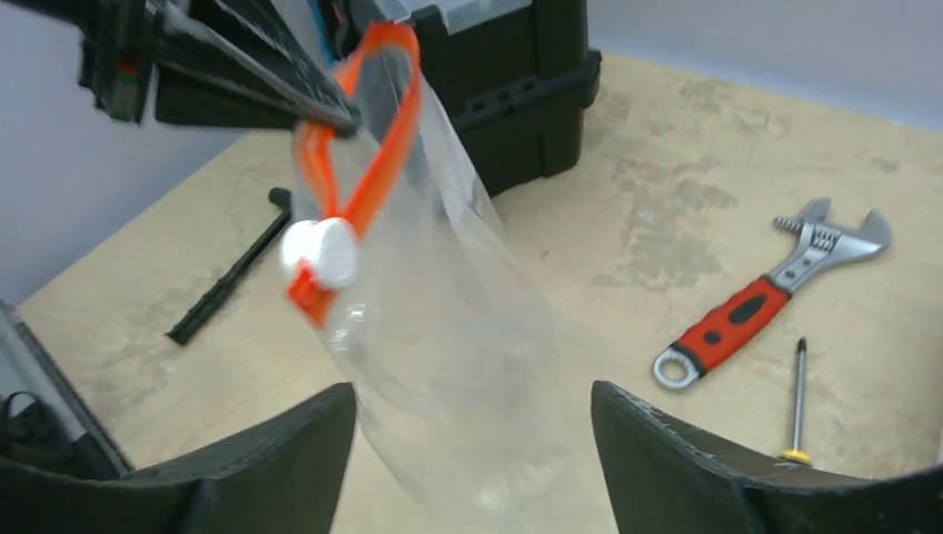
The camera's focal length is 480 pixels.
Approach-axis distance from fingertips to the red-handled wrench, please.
23.3 cm
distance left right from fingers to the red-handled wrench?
31.0 cm to the right
